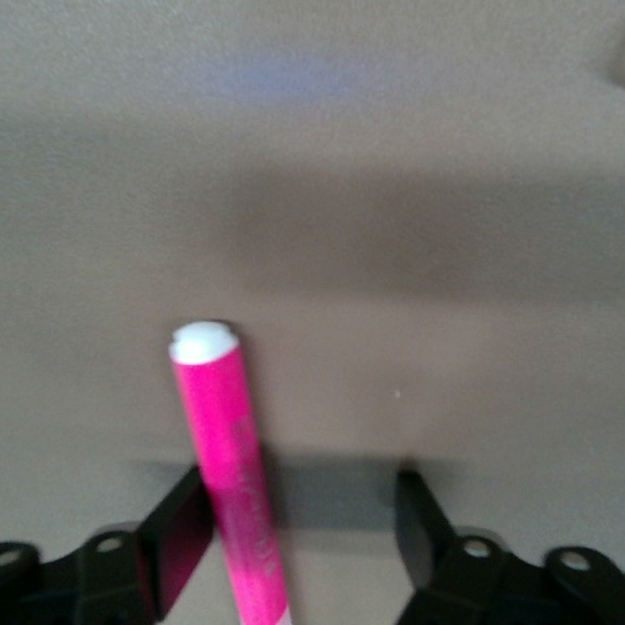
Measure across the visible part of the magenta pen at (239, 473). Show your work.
Actual size: about 1.5 cm
Endpoints: (205, 483), (262, 468)
Size in pixels = sqrt((262 - 205)^2 + (483 - 468)^2) = 59 px
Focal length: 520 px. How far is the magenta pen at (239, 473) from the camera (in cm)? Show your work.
Distance = focal length * actual size / size in pixels = 520 * 1.5 / 59 = 13.2 cm
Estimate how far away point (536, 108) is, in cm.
10.8
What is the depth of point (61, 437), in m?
0.14
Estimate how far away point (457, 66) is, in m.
0.11
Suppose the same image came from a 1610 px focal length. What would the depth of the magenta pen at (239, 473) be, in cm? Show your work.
Distance = focal length * actual size / size in pixels = 1610 * 1.5 / 59 = 40.9 cm
